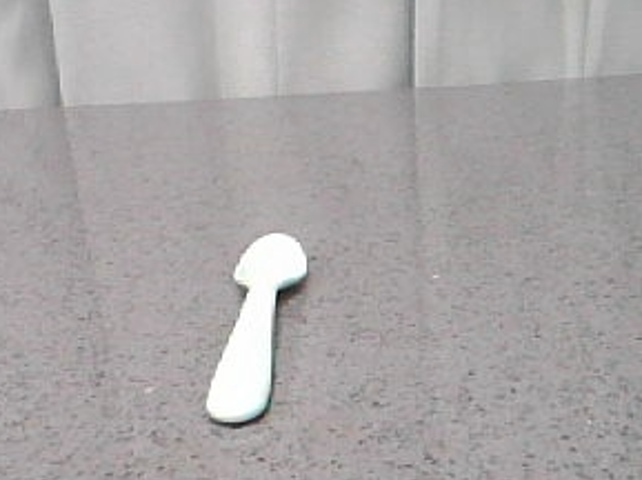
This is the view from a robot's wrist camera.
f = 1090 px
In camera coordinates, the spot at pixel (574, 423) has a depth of 36.5 cm.
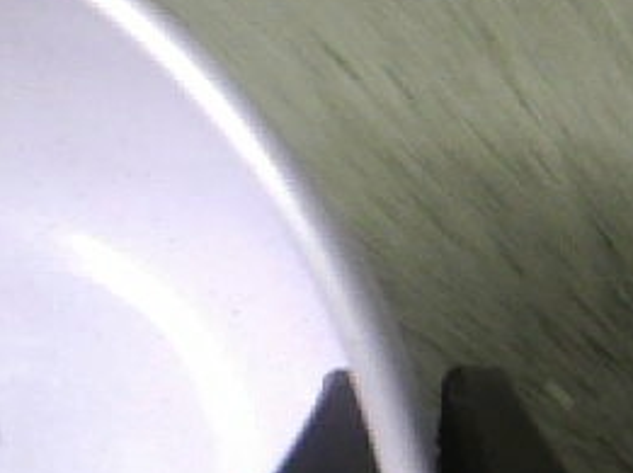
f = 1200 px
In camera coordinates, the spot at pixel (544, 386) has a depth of 27.6 cm.
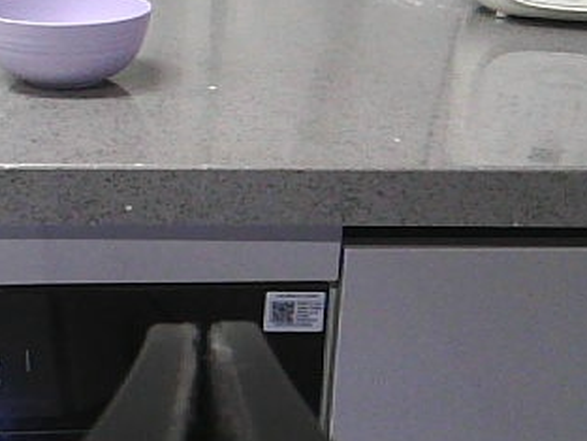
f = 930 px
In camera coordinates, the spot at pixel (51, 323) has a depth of 60.0 cm.
